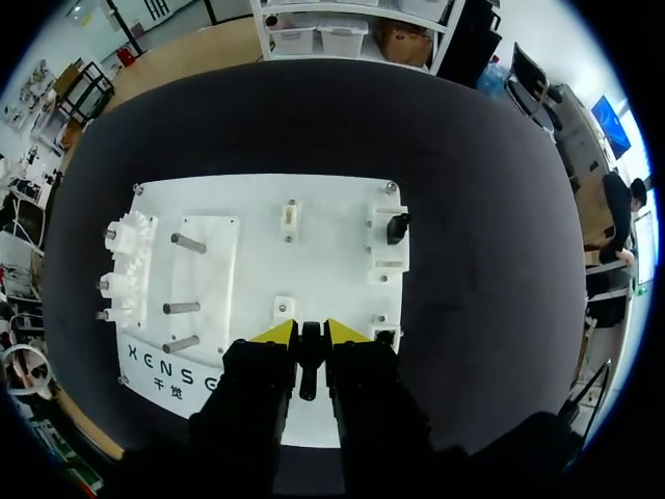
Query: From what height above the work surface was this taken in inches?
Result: 7.2
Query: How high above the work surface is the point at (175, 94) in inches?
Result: 0.0
